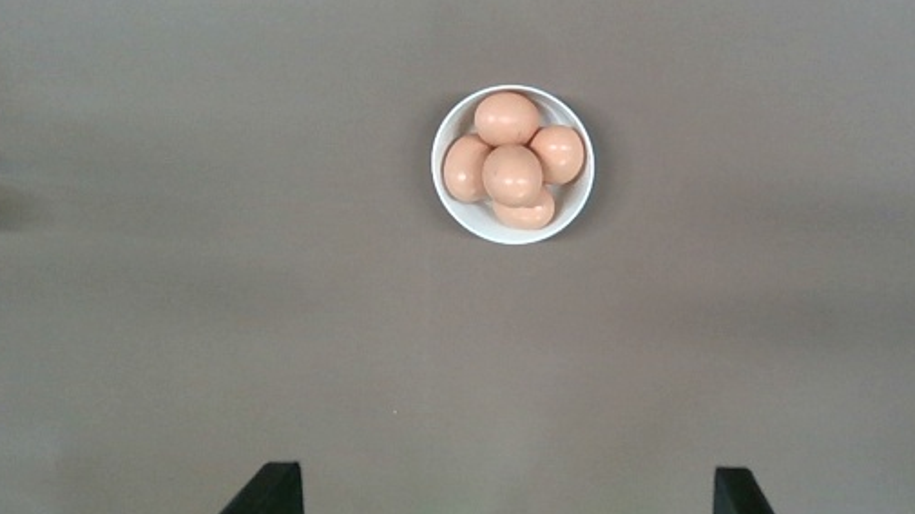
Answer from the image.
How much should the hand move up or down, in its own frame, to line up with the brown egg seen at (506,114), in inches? Up: 3.9 inches.
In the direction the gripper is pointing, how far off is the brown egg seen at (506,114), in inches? About 13.8 inches.
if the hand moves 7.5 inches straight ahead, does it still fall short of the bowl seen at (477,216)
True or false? True.
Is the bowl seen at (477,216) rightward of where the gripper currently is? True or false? False.
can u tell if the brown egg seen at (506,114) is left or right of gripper Left.
